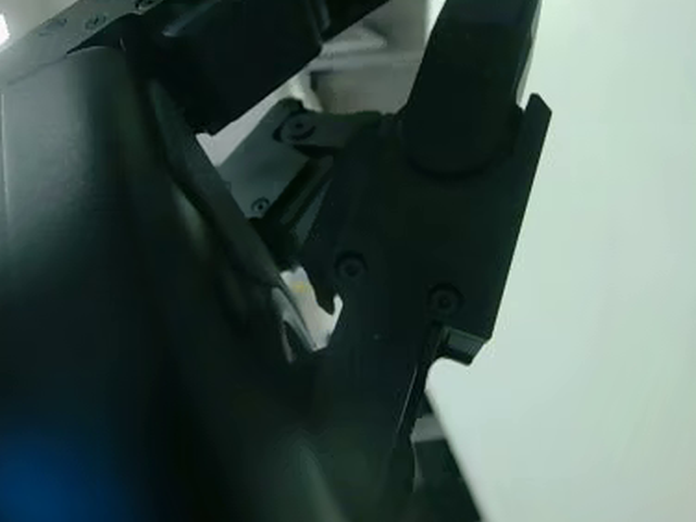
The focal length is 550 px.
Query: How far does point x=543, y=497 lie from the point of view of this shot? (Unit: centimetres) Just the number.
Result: 49.0
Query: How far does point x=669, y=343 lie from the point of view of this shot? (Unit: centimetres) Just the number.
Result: 30.3
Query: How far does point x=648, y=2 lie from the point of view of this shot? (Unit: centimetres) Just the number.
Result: 26.4
